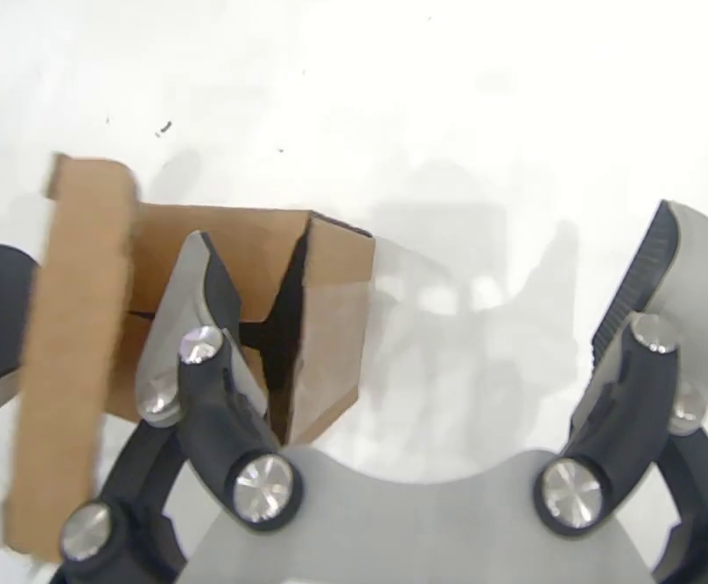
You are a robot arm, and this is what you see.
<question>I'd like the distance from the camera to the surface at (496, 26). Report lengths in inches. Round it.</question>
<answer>It's roughly 8 in from the lens.</answer>
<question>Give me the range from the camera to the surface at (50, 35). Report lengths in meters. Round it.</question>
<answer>It's roughly 0.28 m from the lens.</answer>
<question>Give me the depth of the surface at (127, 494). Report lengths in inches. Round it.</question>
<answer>3 in or so.</answer>
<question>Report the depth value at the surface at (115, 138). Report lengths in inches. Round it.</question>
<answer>About 10 in.</answer>
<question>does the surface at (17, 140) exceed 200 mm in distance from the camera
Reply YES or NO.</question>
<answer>YES</answer>
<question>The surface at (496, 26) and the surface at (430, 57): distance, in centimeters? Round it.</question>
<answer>4 cm</answer>
